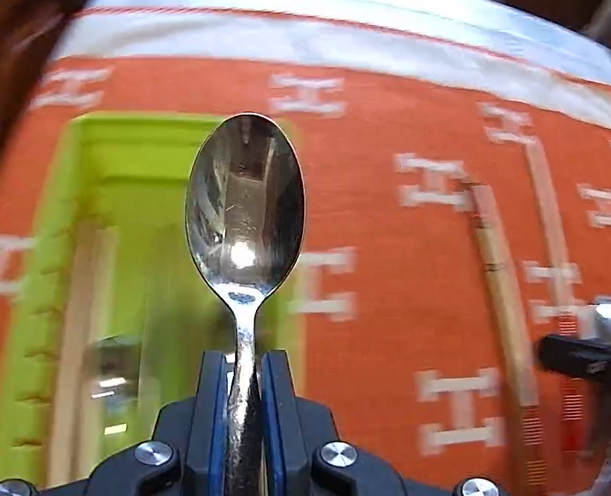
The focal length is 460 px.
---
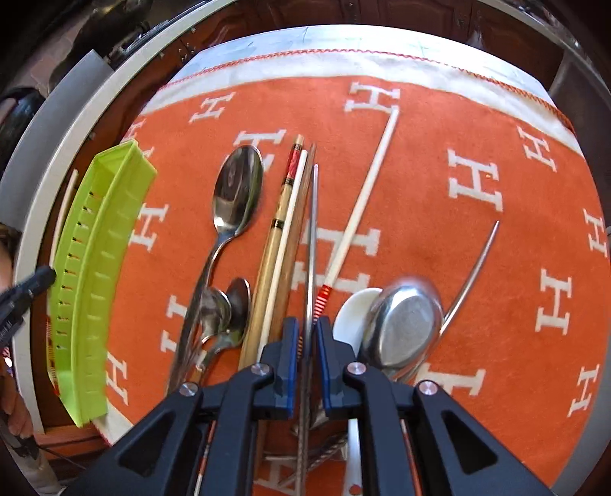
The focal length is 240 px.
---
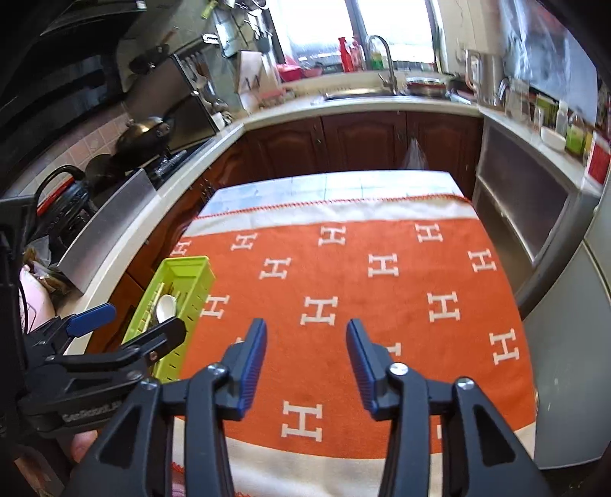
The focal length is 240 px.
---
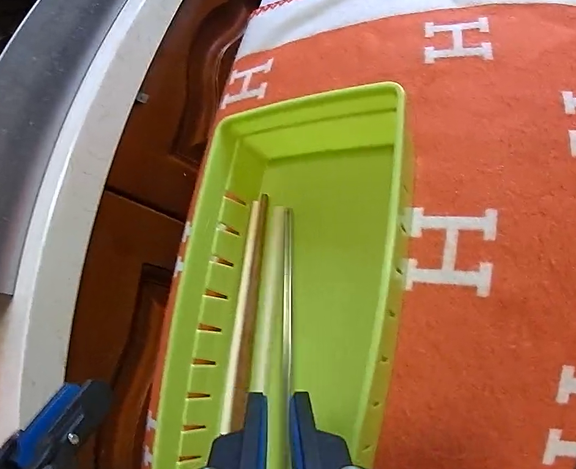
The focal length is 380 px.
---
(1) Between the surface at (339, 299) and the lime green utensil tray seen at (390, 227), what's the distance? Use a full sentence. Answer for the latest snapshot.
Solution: Taking depth into account, the surface at (339, 299) and the lime green utensil tray seen at (390, 227) are 2.6 inches apart.
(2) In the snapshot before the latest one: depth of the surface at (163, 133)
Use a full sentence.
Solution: In camera coordinates, the surface at (163, 133) has a depth of 24.1 inches.
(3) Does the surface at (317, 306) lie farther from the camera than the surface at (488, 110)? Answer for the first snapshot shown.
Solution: no
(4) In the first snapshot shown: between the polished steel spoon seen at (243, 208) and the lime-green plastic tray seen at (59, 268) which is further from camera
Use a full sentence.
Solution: Comparing the lime-green plastic tray seen at (59, 268) and the polished steel spoon seen at (243, 208), the more distant object is the lime-green plastic tray.
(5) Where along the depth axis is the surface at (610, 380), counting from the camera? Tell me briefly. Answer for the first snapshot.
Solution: The camera depth at the surface at (610, 380) is 6.5 inches.
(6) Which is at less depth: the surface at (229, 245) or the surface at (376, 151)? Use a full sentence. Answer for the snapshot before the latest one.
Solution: Of the surface at (229, 245) and the surface at (376, 151), the camera is closer to the surface at (229, 245).
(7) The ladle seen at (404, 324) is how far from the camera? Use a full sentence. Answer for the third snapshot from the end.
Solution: Along the camera's viewing axis, the ladle seen at (404, 324) is 4.0 inches out.
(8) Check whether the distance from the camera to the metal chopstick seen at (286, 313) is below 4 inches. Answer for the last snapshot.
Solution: no
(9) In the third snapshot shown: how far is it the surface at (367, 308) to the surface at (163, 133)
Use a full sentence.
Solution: The vector from the surface at (367, 308) to the surface at (163, 133) has a length of 32.7 inches.
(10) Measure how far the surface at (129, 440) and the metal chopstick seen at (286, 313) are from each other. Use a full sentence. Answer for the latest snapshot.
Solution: Between the surface at (129, 440) and the metal chopstick seen at (286, 313), the distance is 9.1 inches.
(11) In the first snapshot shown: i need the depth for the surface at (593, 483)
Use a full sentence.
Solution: The picture puts the surface at (593, 483) at a depth of 8.5 inches.
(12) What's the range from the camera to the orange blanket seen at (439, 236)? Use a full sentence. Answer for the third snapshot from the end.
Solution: The orange blanket seen at (439, 236) lies at roughly 4.9 inches from the camera.
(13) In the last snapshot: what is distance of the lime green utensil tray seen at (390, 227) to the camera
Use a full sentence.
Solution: The camera sees the lime green utensil tray seen at (390, 227) at a depth of 5.7 inches.
